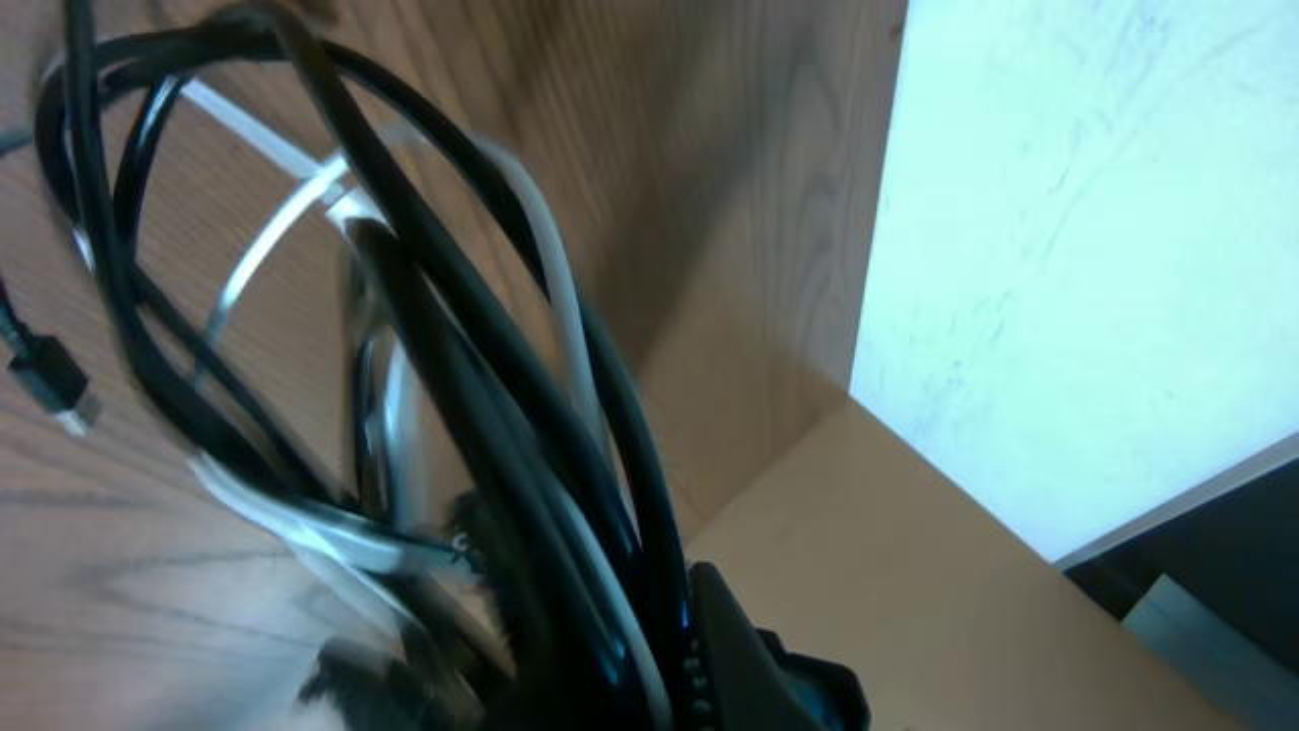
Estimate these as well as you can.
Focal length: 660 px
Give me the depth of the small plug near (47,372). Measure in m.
0.234m
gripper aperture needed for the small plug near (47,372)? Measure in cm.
1.8cm
